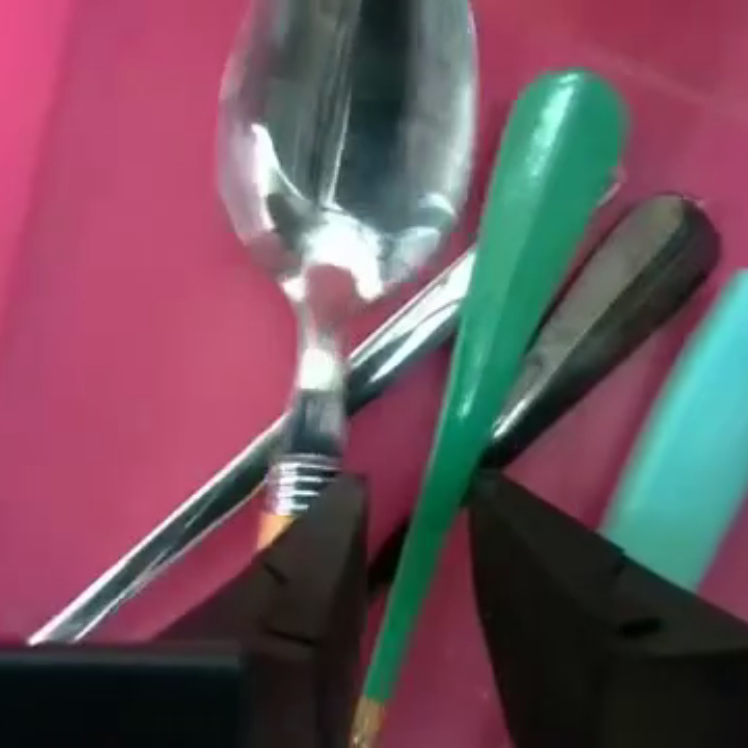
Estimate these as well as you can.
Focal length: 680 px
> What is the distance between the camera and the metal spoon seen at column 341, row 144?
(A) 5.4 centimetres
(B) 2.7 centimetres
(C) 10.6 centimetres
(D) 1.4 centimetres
(C)
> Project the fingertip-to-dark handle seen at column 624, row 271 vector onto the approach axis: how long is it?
1.7 centimetres.
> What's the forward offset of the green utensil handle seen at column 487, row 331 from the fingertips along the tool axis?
0.8 centimetres.
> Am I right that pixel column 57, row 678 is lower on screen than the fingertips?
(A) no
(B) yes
(B)
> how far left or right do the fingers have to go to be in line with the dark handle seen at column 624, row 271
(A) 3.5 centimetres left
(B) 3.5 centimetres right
(B)
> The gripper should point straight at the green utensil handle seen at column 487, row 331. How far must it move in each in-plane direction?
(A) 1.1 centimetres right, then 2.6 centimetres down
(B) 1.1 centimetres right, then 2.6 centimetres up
(B)
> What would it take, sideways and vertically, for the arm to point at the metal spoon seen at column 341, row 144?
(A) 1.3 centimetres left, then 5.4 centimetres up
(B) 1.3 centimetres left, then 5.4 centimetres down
(A)
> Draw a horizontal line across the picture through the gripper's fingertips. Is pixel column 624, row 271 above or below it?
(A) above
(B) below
(A)
